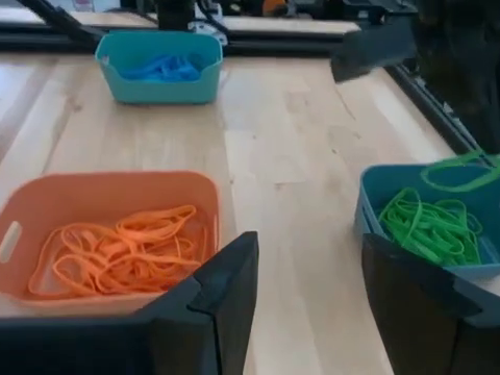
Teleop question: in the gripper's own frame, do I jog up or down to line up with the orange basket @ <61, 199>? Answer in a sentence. In the tool frame, pointing straight at the orange basket @ <61, 199> requires the gripper to move down.
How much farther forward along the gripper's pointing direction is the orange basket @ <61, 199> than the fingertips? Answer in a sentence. The orange basket @ <61, 199> lies ahead of the gripper tips, along the gripper axis, by 15.8 centimeters.
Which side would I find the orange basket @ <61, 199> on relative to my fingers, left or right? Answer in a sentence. Relative to my fingers, the orange basket @ <61, 199> is on my left.
